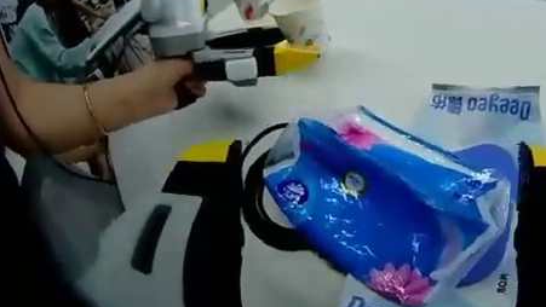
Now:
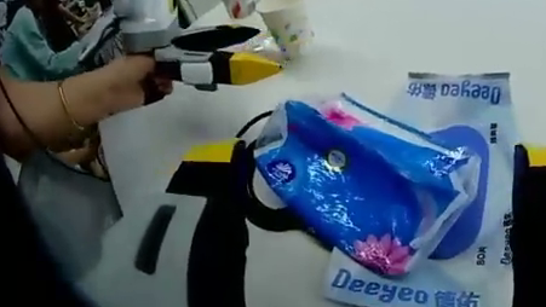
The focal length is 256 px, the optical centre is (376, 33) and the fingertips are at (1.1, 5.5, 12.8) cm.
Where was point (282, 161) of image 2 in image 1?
[294, 181]
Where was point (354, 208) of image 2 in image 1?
[371, 235]
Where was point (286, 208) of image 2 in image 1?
[297, 229]
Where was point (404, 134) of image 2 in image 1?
[427, 153]
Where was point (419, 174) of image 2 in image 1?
[444, 201]
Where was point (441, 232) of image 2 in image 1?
[465, 266]
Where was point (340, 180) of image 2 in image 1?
[357, 205]
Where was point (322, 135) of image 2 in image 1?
[339, 157]
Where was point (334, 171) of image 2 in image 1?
[351, 194]
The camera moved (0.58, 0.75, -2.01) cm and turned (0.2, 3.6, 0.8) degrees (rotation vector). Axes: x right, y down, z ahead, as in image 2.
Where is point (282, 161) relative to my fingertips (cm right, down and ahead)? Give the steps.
Same point in image 1: (294, 181)
Lens distortion: too large to triangulate
Depth by eye: about 16.0 cm
Right of the camera: about -6.8 cm
Down from the camera: about 9.3 cm
Offset = (right, down, depth) - fingertips = (-6.8, 9.3, 16.0) - (1.1, 5.5, 12.8) = (-7.9, 3.8, 3.2) cm
Between the fingers? no
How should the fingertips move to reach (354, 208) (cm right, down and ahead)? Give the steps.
Same point in image 1: (371, 235)
Lens distortion: too large to triangulate
Depth by eye: about 13.4 cm
Right of the camera: about -1.4 cm
Down from the camera: about 11.1 cm
Offset = (right, down, depth) - fingertips = (-1.4, 11.1, 13.4) - (1.1, 5.5, 12.8) = (-2.5, 5.6, 0.6) cm
Between the fingers? no
